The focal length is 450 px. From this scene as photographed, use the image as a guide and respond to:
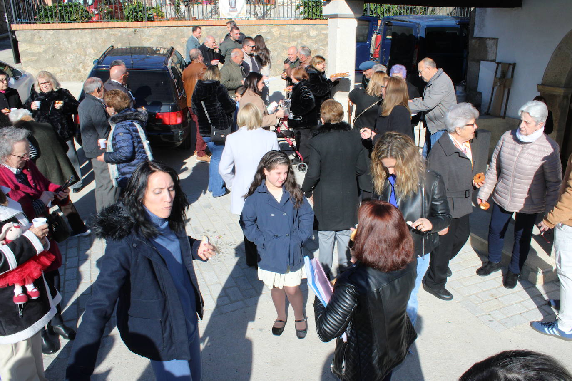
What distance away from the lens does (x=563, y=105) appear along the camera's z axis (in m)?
7.12

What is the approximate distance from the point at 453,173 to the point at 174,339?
288cm

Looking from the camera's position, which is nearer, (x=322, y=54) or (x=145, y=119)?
(x=145, y=119)

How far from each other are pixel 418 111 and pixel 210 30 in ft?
34.8

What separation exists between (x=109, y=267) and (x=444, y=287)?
11.1 ft

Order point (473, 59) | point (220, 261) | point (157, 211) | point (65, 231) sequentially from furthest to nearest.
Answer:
point (473, 59) → point (220, 261) → point (65, 231) → point (157, 211)

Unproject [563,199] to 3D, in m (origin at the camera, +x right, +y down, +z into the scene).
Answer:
(2.13, 0.07, 3.47)

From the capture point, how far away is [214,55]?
10.9 m

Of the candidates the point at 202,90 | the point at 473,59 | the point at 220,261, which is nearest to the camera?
the point at 220,261

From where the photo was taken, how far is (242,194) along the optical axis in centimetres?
507

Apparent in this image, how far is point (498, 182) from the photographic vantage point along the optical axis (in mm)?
4520

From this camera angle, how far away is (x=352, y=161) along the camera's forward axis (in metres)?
4.26

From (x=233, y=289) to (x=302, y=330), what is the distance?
101 centimetres

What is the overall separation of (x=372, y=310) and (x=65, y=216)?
15.5 ft

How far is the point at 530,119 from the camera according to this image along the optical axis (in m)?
4.00

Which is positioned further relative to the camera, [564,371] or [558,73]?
[558,73]

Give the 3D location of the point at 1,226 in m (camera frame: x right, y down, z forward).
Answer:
(-1.69, 0.21, 2.69)

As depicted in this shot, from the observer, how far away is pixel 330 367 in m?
3.63

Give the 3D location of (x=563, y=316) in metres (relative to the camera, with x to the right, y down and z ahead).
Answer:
(2.32, 1.05, 3.77)

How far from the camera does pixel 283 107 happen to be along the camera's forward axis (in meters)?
8.51

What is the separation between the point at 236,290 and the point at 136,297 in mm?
2369

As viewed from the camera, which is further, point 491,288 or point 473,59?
point 473,59

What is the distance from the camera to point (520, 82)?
7730 mm
